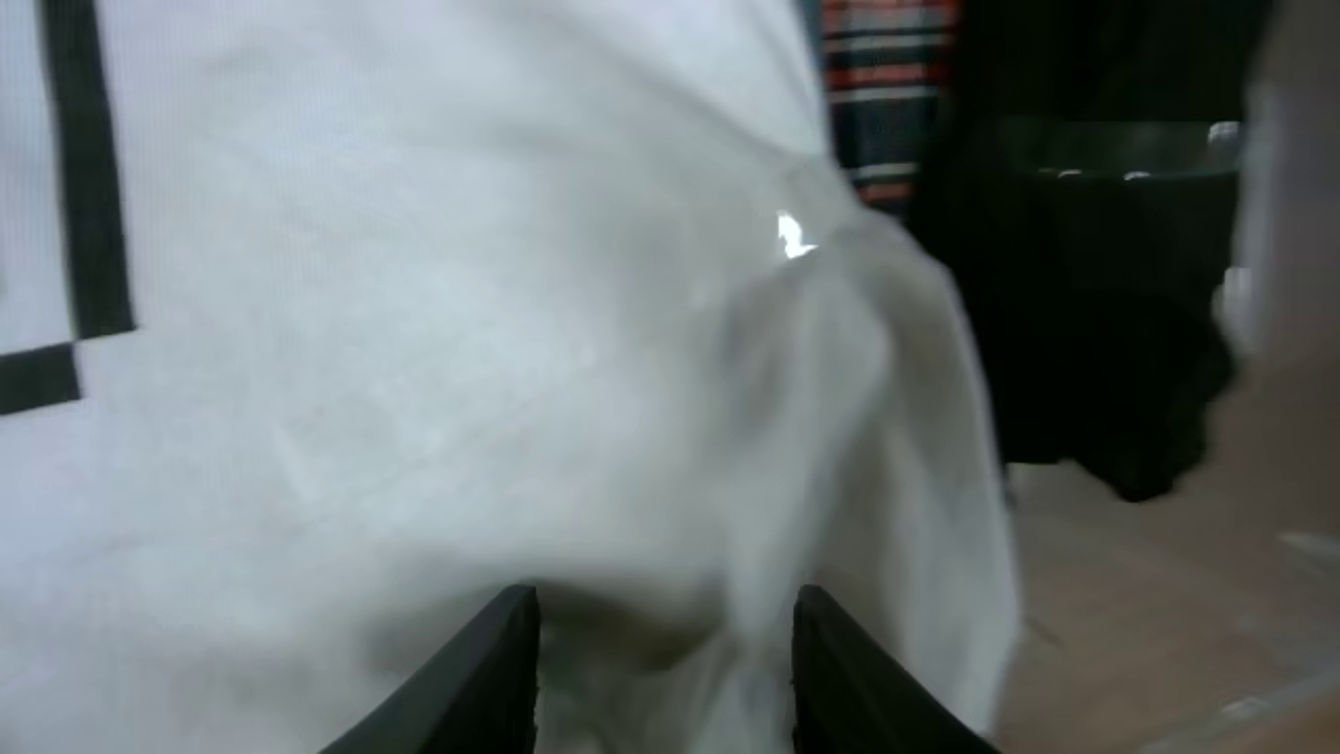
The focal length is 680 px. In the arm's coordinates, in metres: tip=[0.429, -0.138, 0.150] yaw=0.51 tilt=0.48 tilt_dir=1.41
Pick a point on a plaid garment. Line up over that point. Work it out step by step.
Plaid garment: pixel (886, 34)
Where the gripper would land: (531, 435)
Gap right in the image: about 0.095 m
Gap up in the image: about 0.127 m
Image right, in the arm's axes = (cos(yaw), sin(yaw)) = (cos(0.51), sin(0.51)) = (0.873, 0.488)
Image up, in the arm's axes = (-sin(yaw), cos(yaw)) = (-0.488, 0.873)
Move = gap right * image right + gap up * image up = 0.095 * (0.873, 0.488) + 0.127 * (-0.488, 0.873) = (0.021, 0.157) m
New position = tip + move = (0.429, -0.138) + (0.021, 0.157) = (0.450, 0.019) m
Length of the move = sqrt(0.021^2 + 0.157^2) = 0.158 m
Lined up before moving (within 0.02 m)? 0.158 >= 0.02, so no
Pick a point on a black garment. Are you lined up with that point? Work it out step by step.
Black garment: pixel (1077, 189)
Where the gripper would land: (531, 435)
Gap right in the image: about 0.115 m
Gap up in the image: about 0.074 m
Image right, in the arm's axes = (cos(yaw), sin(yaw)) = (cos(0.51), sin(0.51)) = (0.873, 0.488)
Image up, in the arm's axes = (-sin(yaw), cos(yaw)) = (-0.488, 0.873)
Move = gap right * image right + gap up * image up = 0.115 * (0.873, 0.488) + 0.074 * (-0.488, 0.873) = (0.064, 0.121) m
New position = tip + move = (0.429, -0.138) + (0.064, 0.121) = (0.493, -0.017) m
Length of the move = sqrt(0.064^2 + 0.121^2) = 0.137 m
Lined up (within 0.02 m)? 0.137 >= 0.02, so no
